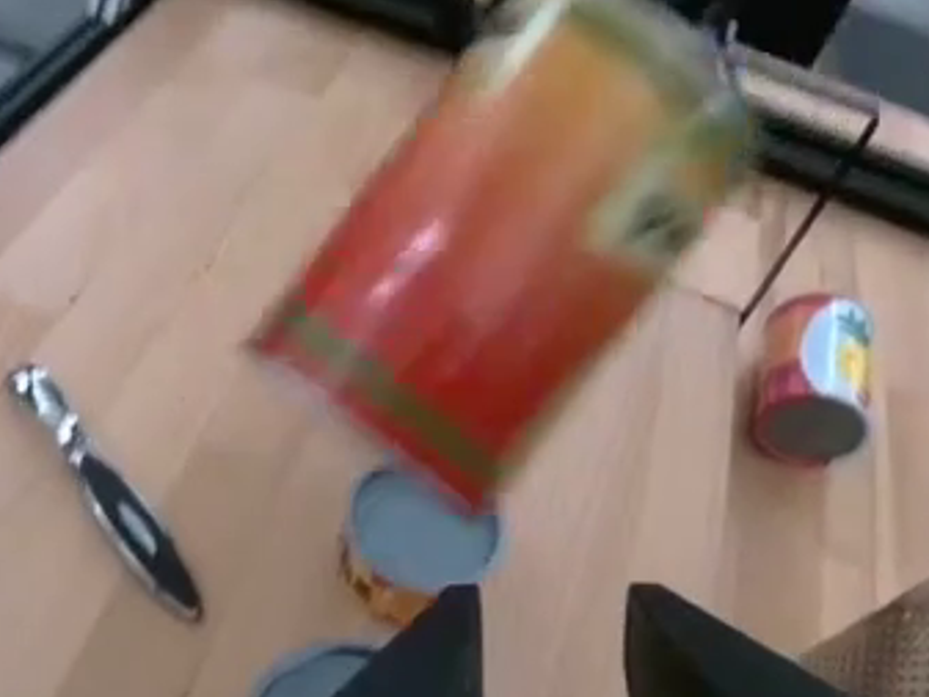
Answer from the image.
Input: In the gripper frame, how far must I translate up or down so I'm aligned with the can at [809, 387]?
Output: Shift 2.6 in down.
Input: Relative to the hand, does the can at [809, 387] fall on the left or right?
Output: Looks like right.
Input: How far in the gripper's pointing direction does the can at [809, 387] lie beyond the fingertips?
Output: I'd say 14.8 in.
